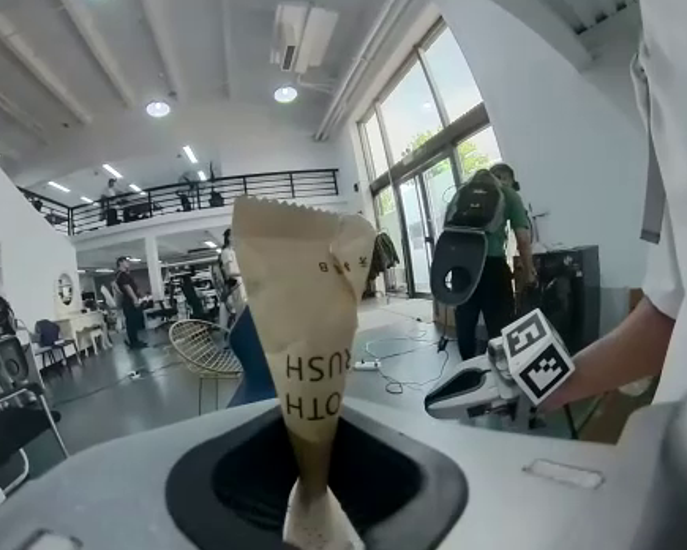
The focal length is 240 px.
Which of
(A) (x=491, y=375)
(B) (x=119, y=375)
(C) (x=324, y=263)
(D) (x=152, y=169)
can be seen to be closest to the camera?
(C) (x=324, y=263)

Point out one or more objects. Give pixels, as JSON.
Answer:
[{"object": "tan paper toothbrush packet", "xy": [308, 343]}]

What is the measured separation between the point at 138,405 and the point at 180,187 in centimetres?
585.3

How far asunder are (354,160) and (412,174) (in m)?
1.945

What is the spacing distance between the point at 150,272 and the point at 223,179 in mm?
3062

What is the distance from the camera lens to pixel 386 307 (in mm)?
4550

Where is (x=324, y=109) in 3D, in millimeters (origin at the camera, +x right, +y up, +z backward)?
(-409, 4776, -6100)

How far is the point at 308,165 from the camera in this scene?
245.70 inches

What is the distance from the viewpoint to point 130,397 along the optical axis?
1.528 metres

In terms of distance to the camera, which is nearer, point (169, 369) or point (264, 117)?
point (169, 369)

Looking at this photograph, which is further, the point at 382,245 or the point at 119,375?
the point at 382,245

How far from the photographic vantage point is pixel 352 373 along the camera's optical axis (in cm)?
202.2

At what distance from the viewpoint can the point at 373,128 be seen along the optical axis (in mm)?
5356

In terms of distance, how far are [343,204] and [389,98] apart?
2.913m

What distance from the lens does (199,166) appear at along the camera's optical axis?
545.3 centimetres

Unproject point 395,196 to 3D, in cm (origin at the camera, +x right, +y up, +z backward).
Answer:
(112.7, 165.3, -496.6)

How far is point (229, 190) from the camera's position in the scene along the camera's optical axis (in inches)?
222.93

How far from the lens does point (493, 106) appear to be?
2.289 m
